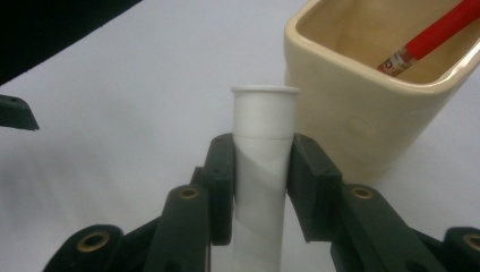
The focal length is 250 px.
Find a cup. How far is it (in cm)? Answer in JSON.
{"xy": [362, 119], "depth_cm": 12.3}
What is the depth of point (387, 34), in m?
0.162
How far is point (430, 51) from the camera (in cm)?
13.1
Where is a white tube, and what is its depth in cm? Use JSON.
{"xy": [262, 153], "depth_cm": 7.8}
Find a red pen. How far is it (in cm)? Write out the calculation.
Location: (430, 35)
Endpoints: (425, 29), (437, 47)
Apparent size = sqrt((437 - 425)**2 + (47 - 29)**2) = 22 px
Actual size ~ 1.1 cm
Depth = focal length * actual size / apparent size = 250 * 1.1 / 22 = 12.5 cm
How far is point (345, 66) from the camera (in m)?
0.109
